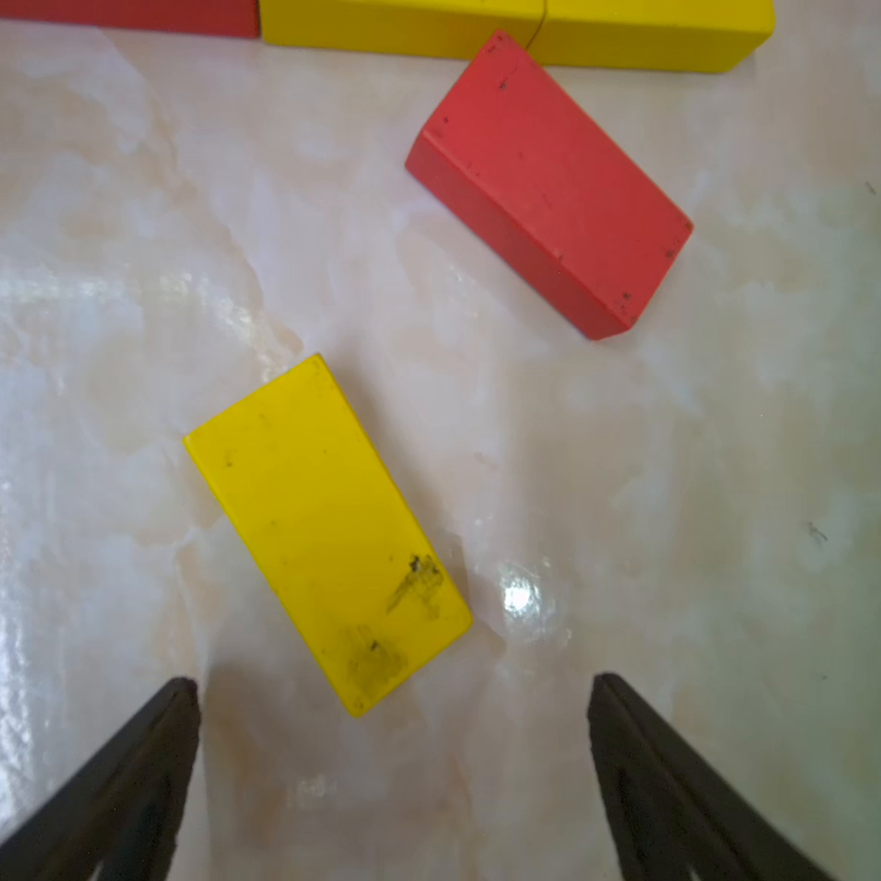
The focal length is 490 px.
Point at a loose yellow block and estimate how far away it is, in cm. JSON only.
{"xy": [329, 526], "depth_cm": 9.2}
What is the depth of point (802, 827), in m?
0.138
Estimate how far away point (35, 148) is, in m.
0.101
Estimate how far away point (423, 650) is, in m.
0.095
